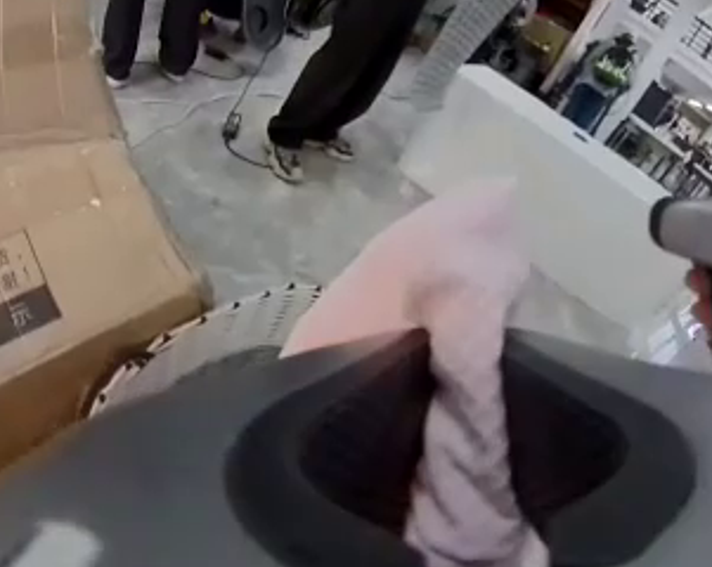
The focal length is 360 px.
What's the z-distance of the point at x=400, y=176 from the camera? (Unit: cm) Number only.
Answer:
157
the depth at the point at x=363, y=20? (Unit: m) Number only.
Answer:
0.87
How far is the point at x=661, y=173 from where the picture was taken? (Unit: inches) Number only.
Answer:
118
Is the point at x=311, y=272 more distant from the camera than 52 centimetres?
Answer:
Yes
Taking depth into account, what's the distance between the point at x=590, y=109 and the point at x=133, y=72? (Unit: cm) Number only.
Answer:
340
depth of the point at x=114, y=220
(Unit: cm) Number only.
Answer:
39
